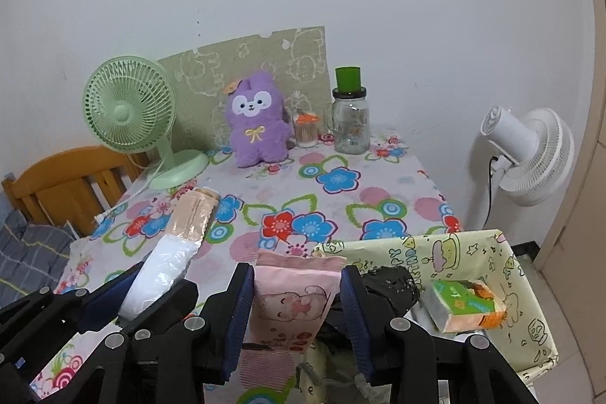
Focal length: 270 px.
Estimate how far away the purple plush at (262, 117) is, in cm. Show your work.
Actual span ~ 12.4 cm
Edge pixels: (228, 123), (282, 114)
Span in the image = sqrt((282 - 228)**2 + (123 - 114)**2) = 55 px
Distance from the camera = focal length * actual span / span in the image = 270 * 12.4 / 55 = 60.9 cm
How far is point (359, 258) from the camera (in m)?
0.244
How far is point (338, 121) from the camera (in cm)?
55.3
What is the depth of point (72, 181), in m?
0.737
